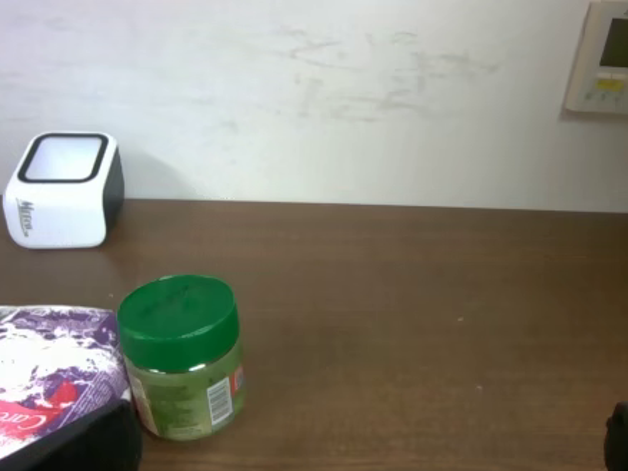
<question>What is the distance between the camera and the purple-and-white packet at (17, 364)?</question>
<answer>25.0cm.</answer>
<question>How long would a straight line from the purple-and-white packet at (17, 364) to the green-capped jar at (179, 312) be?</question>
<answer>8.8cm.</answer>
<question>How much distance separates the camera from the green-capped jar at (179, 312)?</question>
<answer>26.5cm.</answer>
